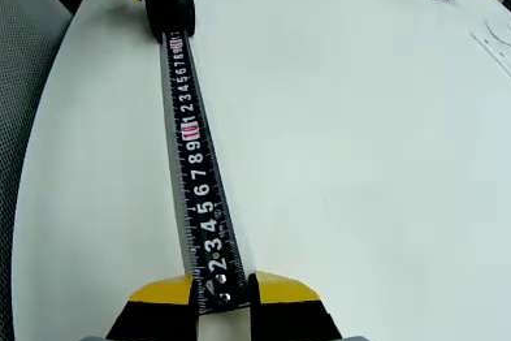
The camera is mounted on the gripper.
Prompt: How much is the width of the tape measure? No need to be exact. Tell me briefly.
Response: Maybe 3 cm.

